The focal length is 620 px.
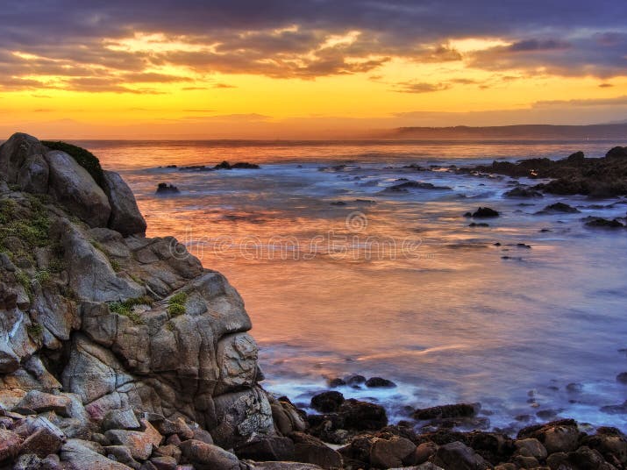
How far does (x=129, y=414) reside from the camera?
7.90 metres

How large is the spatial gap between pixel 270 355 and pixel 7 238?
24.2 ft

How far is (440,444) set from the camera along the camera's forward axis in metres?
10.8

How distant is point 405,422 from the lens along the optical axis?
12.1 meters

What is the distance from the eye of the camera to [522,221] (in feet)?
127

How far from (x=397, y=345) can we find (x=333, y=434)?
5606 mm

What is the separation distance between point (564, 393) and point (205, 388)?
8107 millimetres

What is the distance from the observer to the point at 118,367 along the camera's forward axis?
924 centimetres

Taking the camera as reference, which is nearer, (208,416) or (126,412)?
(126,412)

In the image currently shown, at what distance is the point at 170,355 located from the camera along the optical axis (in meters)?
9.63

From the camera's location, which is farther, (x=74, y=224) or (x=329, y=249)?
(x=329, y=249)

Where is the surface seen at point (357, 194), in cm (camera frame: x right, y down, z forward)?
(414, -386, 5840)

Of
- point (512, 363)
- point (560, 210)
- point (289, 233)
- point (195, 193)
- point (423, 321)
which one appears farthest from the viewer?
point (195, 193)

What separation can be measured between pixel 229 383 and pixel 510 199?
143 ft

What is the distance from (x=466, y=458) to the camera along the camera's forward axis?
948 cm

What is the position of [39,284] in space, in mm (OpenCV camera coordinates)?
(-4181, 757, 9335)

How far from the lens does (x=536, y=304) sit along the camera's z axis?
792 inches

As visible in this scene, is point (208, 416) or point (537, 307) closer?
point (208, 416)

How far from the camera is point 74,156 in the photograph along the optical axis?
13099mm

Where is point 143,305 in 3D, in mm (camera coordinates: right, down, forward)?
(-2846, 1181, 10252)

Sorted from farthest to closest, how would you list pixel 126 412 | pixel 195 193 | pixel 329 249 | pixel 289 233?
1. pixel 195 193
2. pixel 289 233
3. pixel 329 249
4. pixel 126 412

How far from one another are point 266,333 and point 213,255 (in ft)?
36.4

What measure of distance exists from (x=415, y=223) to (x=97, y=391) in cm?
3250
